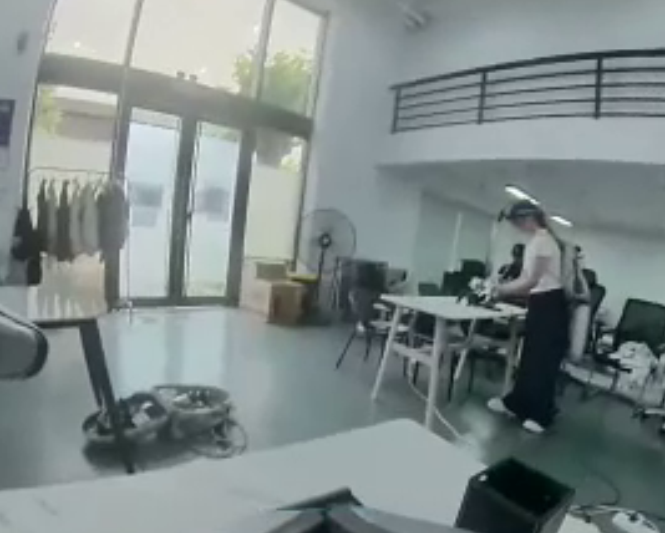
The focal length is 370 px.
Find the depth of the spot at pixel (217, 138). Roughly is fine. 4.7 metres
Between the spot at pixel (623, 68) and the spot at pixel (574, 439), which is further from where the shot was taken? The spot at pixel (623, 68)
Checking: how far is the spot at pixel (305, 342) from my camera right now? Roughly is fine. 3.8 metres
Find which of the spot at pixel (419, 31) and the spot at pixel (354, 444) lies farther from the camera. The spot at pixel (419, 31)
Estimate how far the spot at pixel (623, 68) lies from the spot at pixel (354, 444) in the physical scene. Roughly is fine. 5.0 metres
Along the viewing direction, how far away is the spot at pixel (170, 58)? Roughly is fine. 4.1 metres
